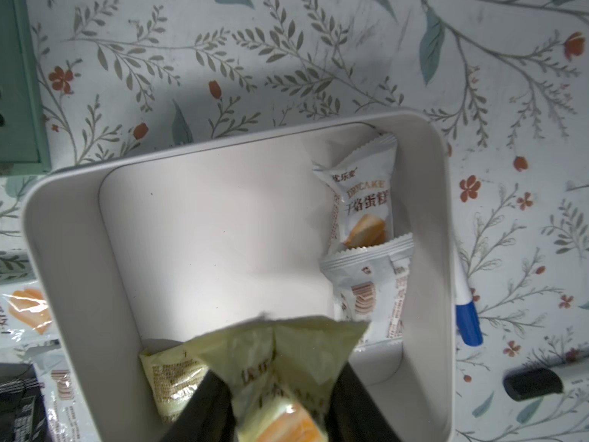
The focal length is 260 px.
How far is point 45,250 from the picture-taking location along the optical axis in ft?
0.362

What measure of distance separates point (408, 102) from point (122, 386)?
241 mm

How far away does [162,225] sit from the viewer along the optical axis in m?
0.159

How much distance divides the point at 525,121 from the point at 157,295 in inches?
10.73

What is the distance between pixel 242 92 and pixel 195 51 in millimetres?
33

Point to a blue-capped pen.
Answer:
(466, 321)

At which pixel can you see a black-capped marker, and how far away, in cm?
[535,381], 21.9 cm

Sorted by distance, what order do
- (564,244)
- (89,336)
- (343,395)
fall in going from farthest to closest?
(564,244), (89,336), (343,395)

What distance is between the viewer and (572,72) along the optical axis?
17.8 centimetres

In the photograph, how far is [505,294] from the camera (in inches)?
8.24

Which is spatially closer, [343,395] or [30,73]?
[343,395]

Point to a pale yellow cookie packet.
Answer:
(276, 361)

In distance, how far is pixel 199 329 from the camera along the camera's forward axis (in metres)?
0.176

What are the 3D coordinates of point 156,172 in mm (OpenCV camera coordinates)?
(-84, -28, 152)

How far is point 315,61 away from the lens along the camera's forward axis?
15.5 cm

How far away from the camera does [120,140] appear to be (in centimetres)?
14.8

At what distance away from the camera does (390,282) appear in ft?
0.487

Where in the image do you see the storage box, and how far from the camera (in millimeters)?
(36, 229), 107 millimeters

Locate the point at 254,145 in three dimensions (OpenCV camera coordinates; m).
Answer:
(-0.025, -0.044, 0.157)

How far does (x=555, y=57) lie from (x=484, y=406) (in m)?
0.255

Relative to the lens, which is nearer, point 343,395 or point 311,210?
point 343,395
